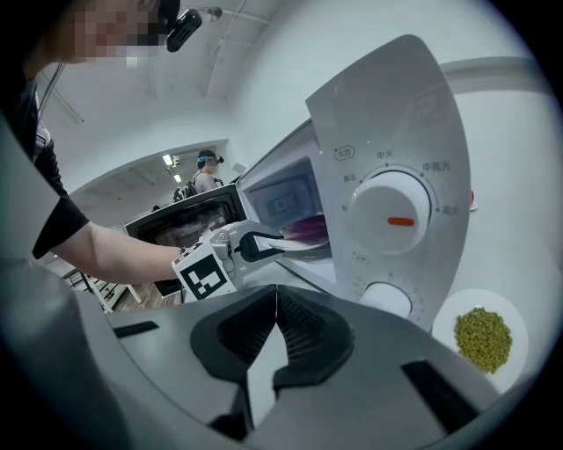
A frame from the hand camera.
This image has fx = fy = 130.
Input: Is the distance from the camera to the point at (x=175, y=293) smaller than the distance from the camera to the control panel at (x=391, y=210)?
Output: no
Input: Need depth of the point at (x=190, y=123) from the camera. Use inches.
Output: 68.7
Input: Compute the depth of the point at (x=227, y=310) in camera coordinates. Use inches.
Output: 2.5
